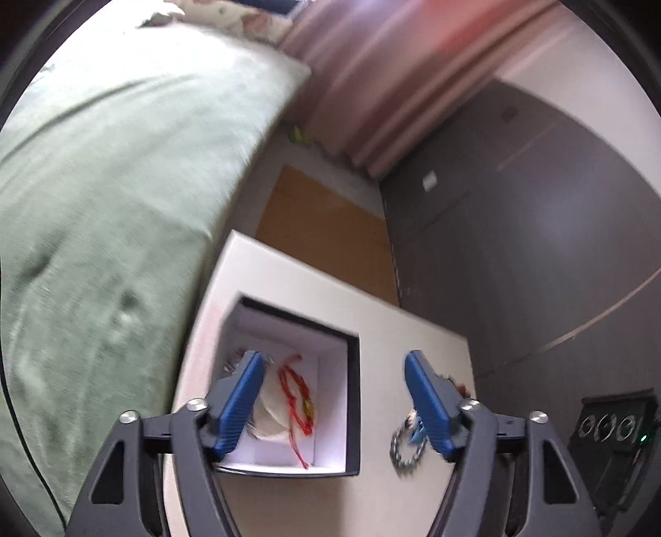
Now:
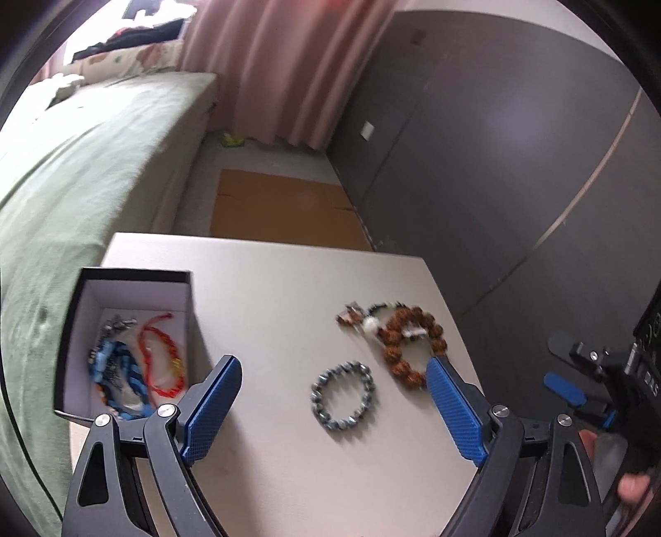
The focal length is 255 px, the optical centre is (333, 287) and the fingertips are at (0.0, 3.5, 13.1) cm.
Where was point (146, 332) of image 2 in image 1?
[286, 373]
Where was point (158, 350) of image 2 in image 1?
[297, 392]
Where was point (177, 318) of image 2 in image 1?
[305, 360]
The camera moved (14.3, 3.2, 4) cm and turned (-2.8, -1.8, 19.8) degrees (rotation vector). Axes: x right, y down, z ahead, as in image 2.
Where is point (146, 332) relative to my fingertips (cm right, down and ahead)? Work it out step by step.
Match in image 1: (286, 373)
Lens distortion: too large to triangulate
Depth by eye ≈ 16.4 cm
Right of the camera ≈ -15.2 cm
Down from the camera ≈ 3.7 cm
Offset = (right, down, depth) - fingertips = (-15.2, 3.7, 16.4) - (0.0, 3.5, 13.1) = (-15.2, 0.2, 3.3) cm
Between the fingers? no
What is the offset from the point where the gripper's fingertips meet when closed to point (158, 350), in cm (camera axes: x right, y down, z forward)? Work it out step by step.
Match in image 1: (297, 392)
Lens distortion: too large to triangulate
Depth by eye ≈ 16.2 cm
Right of the camera ≈ -13.8 cm
Down from the camera ≈ 5.0 cm
Offset = (right, down, depth) - fingertips = (-13.8, 5.0, 16.2) - (0.0, 3.5, 13.1) = (-13.8, 1.5, 3.1) cm
Between the fingers? no
